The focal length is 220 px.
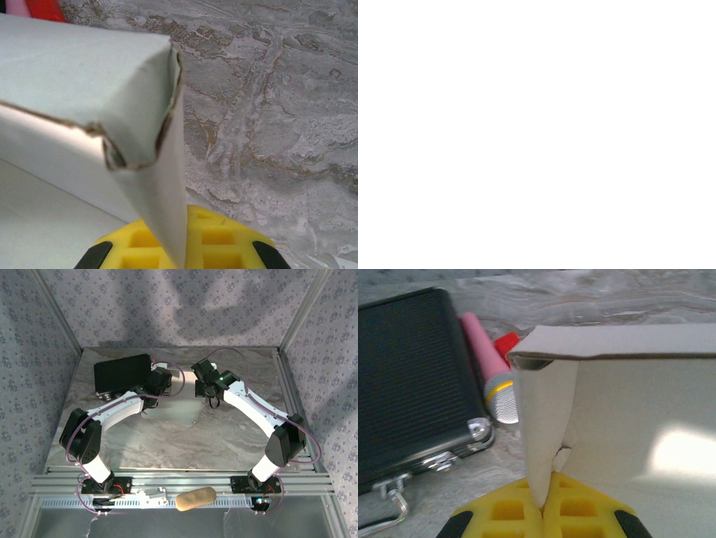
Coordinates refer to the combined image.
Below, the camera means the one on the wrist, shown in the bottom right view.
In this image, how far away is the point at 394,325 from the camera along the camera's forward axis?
9.57 inches

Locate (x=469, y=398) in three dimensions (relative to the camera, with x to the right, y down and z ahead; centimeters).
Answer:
(-6.2, -0.5, 20.5)

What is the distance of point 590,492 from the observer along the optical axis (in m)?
0.072

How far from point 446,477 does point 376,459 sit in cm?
7.3

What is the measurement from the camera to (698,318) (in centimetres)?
32.7

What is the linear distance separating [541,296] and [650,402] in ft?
0.924

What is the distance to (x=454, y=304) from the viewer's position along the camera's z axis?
35.0 centimetres

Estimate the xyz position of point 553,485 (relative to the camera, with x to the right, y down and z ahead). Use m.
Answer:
(0.006, 0.029, 0.079)

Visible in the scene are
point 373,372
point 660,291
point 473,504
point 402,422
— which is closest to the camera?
point 473,504

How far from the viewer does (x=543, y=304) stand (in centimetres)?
34.5

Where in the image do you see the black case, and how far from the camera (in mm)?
[405, 375], 215 mm

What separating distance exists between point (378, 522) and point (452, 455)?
10.1 centimetres

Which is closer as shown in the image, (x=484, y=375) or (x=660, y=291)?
(x=484, y=375)

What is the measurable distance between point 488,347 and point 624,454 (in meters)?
0.199

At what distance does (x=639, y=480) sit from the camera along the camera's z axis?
163 mm

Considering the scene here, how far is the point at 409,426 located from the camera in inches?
7.65

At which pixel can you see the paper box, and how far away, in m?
(639,437), 0.147 m

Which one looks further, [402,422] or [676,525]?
[402,422]

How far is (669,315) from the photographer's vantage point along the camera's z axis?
331 mm
